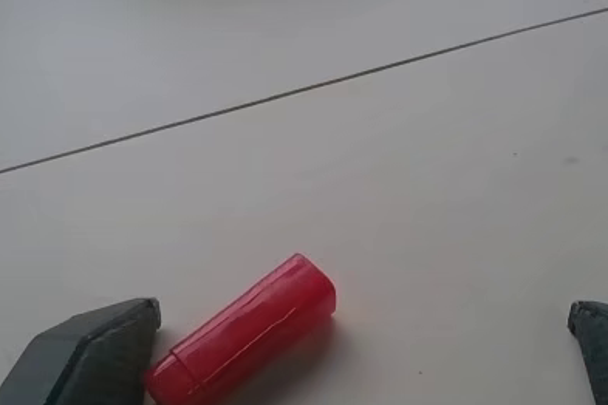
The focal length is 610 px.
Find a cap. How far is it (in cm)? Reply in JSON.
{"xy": [243, 336], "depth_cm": 9.2}
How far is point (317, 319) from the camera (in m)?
0.10
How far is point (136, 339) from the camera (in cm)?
8.8
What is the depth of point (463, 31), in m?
0.15
